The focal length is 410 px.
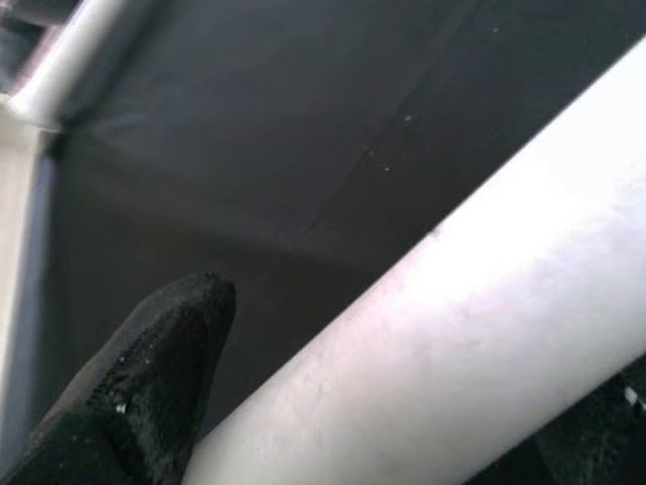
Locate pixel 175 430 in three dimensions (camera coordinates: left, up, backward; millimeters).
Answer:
(25, -32, -69)

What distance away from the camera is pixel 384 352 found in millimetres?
64

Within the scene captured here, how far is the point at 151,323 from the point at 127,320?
17 mm

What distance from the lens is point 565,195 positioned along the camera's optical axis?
0.057 metres

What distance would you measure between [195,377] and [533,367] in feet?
0.185

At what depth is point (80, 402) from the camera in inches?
2.29

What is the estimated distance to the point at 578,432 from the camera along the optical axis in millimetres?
64

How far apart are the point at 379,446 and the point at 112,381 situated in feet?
0.132

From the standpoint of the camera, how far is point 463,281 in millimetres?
60

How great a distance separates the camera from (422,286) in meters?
0.066

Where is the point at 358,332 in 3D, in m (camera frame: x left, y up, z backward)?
(-0.006, -0.017, -0.072)

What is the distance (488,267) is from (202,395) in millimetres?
59

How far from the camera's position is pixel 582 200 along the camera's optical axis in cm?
5.6

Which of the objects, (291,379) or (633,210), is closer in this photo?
(633,210)

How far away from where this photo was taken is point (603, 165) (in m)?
0.056

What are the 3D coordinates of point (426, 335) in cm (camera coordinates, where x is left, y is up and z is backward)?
(-1.5, -1.4, -6.1)

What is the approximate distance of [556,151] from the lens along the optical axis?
0.061 metres
